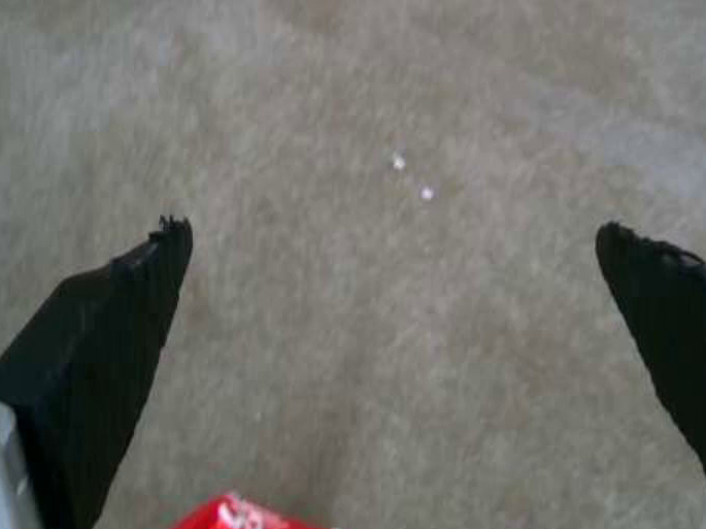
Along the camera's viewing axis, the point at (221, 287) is 30.6 cm out.
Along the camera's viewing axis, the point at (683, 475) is 26.7 cm out.
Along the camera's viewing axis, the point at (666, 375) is 9.9 cm out.
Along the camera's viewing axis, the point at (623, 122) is 39.5 cm out.
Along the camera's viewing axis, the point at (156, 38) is 41.2 cm out.
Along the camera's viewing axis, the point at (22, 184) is 33.4 cm out.
